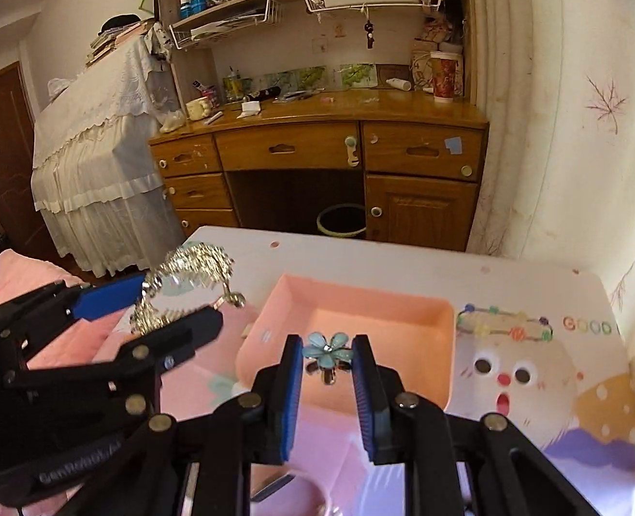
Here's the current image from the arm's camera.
i need the depth for the pink tray at (x=431, y=320)
A: 107 centimeters
B: 54 centimeters
C: 14 centimeters
D: 28 centimeters
-> D
What's the camera's distance to the surface at (x=508, y=332)?
A: 14 centimeters
B: 26 centimeters
-> B
Depth reading at the table at (x=373, y=257)?
A: 25 centimeters
B: 38 centimeters
C: 87 centimeters
D: 58 centimeters
-> B
Which has the lower depth value, the surface at (x=136, y=201) or the surface at (x=113, y=404)?
A: the surface at (x=113, y=404)
B: the surface at (x=136, y=201)
-> A
Could you work out the distance between the table at (x=373, y=257) and the pink tray at (x=431, y=320)?
A: 8 centimeters
B: 13 centimeters
-> B
From the camera's point of view, is the surface at (x=289, y=82) more than 300 centimeters away?
A: No
B: Yes
-> A
